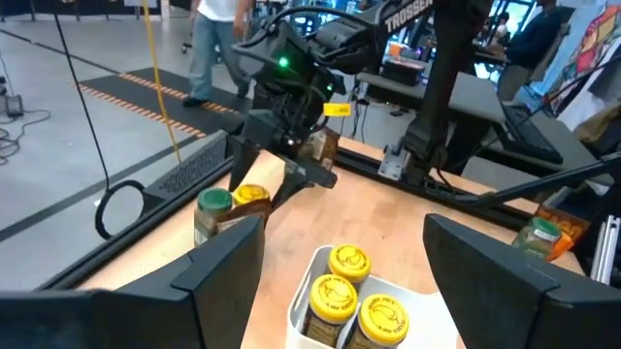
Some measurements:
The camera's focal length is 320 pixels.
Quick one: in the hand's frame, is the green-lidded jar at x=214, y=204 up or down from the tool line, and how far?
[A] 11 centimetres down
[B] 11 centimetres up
A

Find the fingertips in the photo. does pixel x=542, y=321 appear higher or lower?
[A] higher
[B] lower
B

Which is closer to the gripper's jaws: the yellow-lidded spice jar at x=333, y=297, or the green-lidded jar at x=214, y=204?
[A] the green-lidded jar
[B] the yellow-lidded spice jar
B

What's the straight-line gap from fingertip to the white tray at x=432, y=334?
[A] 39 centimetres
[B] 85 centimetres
A

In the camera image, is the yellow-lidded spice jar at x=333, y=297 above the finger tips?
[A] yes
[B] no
B

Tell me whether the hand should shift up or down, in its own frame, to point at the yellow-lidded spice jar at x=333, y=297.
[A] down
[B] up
A

